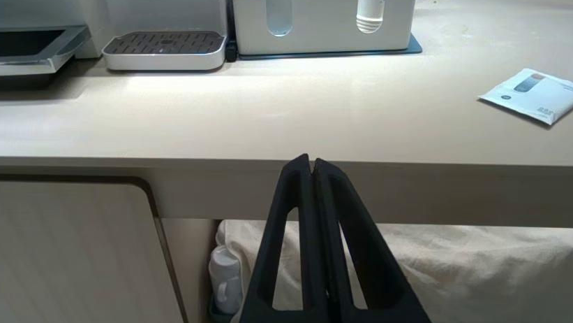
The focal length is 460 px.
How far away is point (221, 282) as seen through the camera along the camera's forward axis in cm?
80.7

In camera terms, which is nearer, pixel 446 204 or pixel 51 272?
pixel 446 204

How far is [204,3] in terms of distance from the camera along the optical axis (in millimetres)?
733

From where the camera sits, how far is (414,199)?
0.54 meters

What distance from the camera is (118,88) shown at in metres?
0.66

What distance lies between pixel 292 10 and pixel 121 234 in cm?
41.0

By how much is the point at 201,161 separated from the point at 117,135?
0.12 metres

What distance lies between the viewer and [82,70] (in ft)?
2.36

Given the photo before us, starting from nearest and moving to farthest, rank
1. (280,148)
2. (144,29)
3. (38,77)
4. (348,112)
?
(280,148) < (348,112) < (38,77) < (144,29)

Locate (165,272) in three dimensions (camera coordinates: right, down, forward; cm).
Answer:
(-17.6, 15.9, 63.7)

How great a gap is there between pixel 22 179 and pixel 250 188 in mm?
282

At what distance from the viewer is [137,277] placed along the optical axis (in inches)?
25.53

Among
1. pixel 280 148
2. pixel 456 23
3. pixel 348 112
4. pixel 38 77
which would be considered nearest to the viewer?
pixel 280 148

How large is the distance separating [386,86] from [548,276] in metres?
0.44

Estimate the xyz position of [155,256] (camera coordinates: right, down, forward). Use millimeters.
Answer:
(-183, 133, 618)

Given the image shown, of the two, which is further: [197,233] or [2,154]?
[197,233]

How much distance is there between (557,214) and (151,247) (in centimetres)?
51.3

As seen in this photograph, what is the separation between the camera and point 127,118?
0.60 metres

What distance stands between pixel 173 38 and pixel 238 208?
33.1 centimetres

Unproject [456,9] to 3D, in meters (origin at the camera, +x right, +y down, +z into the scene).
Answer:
(0.326, -0.292, 0.907)

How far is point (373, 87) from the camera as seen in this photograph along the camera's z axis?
65.2 cm

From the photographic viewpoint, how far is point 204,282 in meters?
0.83

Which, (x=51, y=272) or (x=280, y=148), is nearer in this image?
(x=280, y=148)
